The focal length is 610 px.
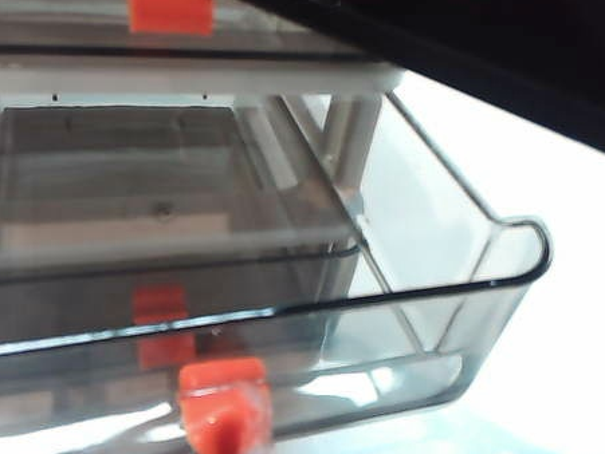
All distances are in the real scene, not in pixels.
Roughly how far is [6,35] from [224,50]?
0.046m

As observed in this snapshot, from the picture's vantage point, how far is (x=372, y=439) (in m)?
0.194

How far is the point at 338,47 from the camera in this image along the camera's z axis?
0.149 m

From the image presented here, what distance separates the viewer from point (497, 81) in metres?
0.094

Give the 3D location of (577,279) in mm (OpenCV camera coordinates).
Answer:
(122, 23, 275)

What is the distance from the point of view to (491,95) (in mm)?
96

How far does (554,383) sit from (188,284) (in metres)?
0.138

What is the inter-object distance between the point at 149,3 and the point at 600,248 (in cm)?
24.8

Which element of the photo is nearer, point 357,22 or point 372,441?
point 357,22

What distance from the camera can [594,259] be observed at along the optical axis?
0.943ft

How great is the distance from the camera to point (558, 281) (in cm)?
27.1

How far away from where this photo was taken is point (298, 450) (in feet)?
0.613

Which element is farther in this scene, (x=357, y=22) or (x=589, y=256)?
(x=589, y=256)

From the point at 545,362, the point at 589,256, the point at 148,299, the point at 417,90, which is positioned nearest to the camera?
the point at 148,299

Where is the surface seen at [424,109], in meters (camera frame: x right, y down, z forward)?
(0.076, -0.073, 0.381)

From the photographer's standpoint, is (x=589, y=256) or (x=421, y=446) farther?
(x=589, y=256)

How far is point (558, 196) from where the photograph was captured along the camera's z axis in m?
0.326

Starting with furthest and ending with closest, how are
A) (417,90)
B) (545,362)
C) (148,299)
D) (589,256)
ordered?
(417,90)
(589,256)
(545,362)
(148,299)

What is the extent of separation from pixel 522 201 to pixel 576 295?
0.067 m

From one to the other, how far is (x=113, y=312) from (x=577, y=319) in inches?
7.25

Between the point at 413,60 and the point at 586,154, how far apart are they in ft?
0.999

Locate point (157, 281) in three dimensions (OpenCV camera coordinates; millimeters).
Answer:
(-45, 17, 189)

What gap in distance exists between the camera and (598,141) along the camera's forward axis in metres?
0.086
